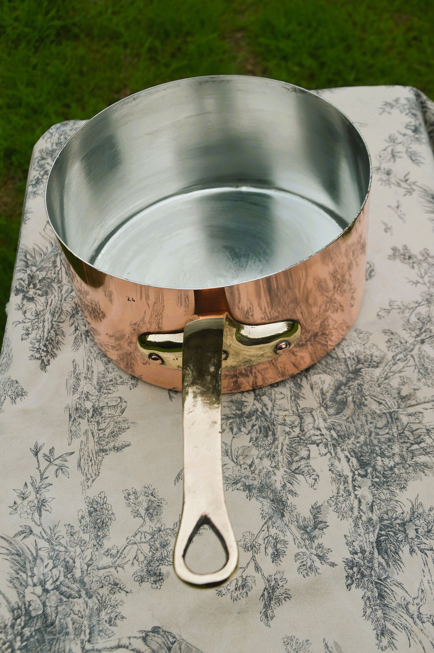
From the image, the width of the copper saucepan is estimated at 25.1 centimeters.
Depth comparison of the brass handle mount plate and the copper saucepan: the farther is the copper saucepan.
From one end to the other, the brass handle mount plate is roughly 10.7 centimeters.
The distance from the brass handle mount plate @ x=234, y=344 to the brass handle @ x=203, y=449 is 9.8 centimeters.
